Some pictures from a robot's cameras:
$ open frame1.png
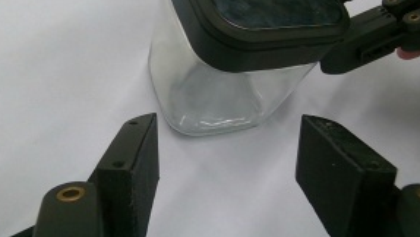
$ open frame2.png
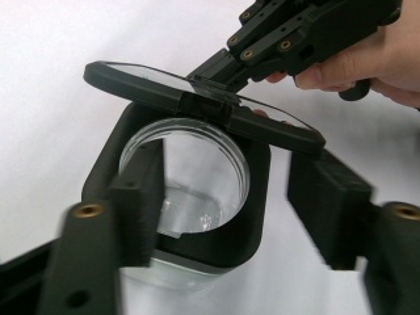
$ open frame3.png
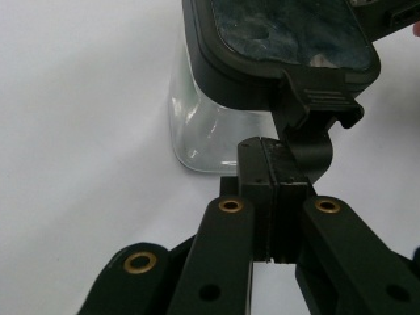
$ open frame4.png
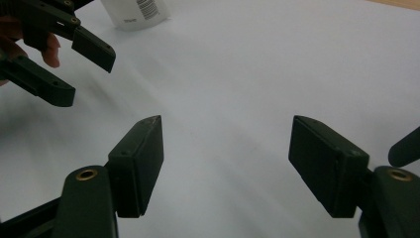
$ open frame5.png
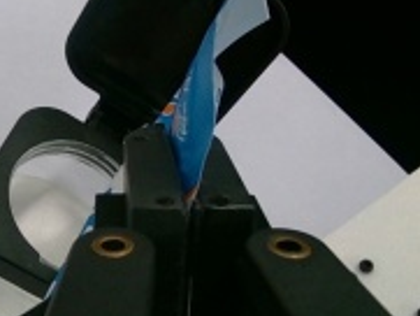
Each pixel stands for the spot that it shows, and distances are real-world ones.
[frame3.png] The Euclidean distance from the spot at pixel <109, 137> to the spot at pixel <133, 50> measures three inches.
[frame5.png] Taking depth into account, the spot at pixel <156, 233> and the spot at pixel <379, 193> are seventeen inches apart.
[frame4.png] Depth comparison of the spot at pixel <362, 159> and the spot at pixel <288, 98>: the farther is the spot at pixel <288, 98>.
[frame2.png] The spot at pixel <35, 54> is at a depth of ten inches.
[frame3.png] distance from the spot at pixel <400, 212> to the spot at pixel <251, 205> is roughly seven inches
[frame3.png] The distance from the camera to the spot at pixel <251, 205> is three inches.
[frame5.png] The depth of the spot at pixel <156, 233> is three inches.
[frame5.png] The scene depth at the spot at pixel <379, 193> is nineteen inches.
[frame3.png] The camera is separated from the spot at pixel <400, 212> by seven inches.
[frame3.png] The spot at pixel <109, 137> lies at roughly six inches from the camera.
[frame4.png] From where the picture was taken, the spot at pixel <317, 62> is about nine inches away.
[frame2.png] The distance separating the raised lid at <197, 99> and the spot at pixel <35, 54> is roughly eight inches.
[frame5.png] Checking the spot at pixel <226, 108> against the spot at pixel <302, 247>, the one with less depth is the spot at pixel <302, 247>.
